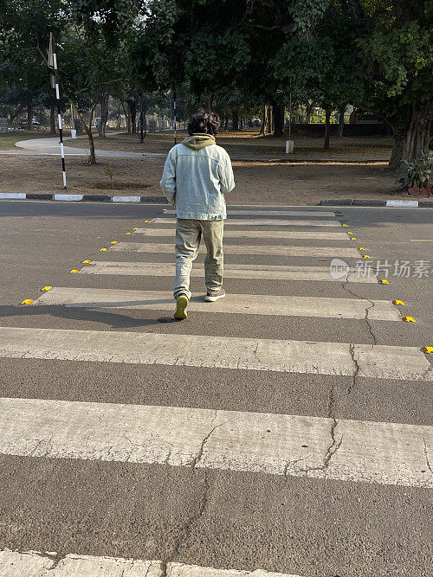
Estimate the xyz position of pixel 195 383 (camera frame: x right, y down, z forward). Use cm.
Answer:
(-15, 67, 414)

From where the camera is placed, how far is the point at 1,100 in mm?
62810

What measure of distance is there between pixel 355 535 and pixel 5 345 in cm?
326

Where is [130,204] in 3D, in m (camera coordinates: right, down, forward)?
(-2.02, -1.98, 13.63)

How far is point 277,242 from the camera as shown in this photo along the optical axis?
905cm

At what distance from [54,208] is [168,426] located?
10138mm

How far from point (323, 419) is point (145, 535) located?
1.42 meters

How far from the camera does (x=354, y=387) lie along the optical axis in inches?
162

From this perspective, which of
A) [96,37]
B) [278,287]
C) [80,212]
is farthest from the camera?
[96,37]

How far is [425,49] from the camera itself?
1632 centimetres

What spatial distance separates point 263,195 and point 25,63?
37.3 ft

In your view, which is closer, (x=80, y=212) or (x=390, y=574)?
(x=390, y=574)

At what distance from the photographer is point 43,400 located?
3.89 m

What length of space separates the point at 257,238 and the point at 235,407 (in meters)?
5.83

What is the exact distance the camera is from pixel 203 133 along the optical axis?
5.33m

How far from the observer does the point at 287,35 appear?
1790cm

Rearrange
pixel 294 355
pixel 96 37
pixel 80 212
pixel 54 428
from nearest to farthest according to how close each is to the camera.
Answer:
pixel 54 428
pixel 294 355
pixel 80 212
pixel 96 37

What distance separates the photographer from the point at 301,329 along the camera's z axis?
5.24m

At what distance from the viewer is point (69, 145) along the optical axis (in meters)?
38.9

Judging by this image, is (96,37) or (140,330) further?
(96,37)

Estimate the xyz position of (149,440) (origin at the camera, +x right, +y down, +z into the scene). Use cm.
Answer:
(-39, 88, 341)

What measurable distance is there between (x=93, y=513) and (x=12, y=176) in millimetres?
18518

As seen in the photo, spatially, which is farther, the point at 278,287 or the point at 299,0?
the point at 299,0
